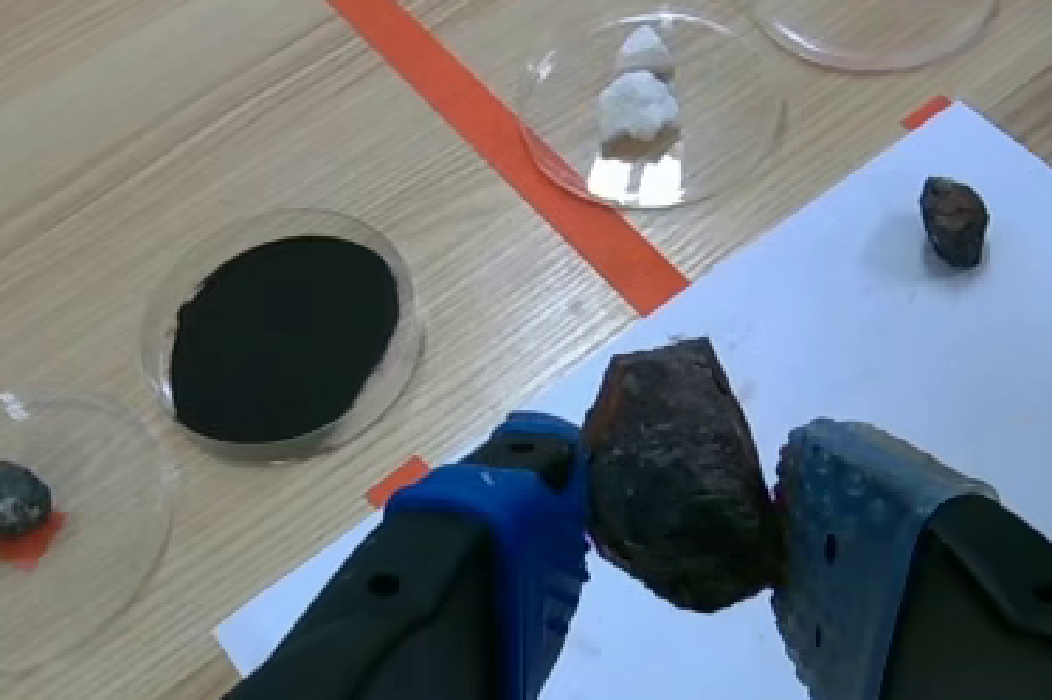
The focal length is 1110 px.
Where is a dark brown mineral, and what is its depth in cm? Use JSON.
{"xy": [952, 206], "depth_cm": 33.3}
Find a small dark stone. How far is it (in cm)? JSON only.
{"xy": [682, 507], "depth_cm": 13.9}
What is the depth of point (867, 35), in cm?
39.3
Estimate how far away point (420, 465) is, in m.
0.334
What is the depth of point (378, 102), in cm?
40.2
